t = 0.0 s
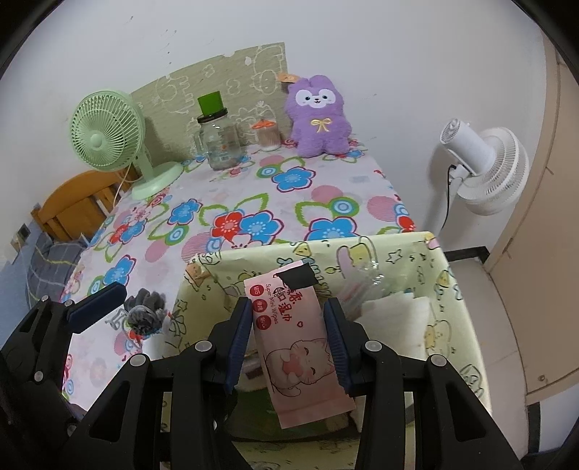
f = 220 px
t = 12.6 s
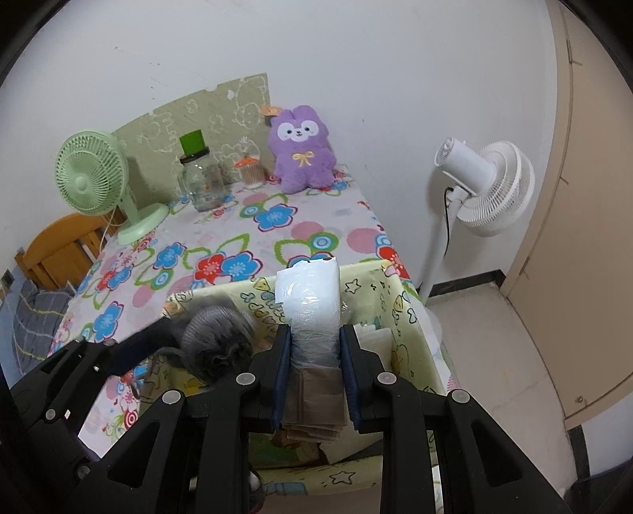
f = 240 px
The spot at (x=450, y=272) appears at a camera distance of 102.1 centimetres.
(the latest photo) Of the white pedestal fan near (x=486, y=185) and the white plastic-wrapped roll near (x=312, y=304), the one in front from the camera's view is the white plastic-wrapped roll.
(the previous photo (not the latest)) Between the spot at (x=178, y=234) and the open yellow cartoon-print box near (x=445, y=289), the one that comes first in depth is the open yellow cartoon-print box near (x=445, y=289).
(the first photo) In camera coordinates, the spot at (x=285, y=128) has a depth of 55.1 centimetres.
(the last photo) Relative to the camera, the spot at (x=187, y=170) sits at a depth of 44.4 centimetres.
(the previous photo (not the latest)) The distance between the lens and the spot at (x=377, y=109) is 49.4 centimetres.
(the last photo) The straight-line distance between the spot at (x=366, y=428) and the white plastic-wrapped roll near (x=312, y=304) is 6.5 centimetres.
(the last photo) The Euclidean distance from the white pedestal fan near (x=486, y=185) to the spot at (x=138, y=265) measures 82.6 centimetres.
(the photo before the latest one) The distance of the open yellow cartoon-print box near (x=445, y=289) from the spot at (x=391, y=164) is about 62.1 centimetres.
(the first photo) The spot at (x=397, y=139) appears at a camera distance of 55.6 centimetres.
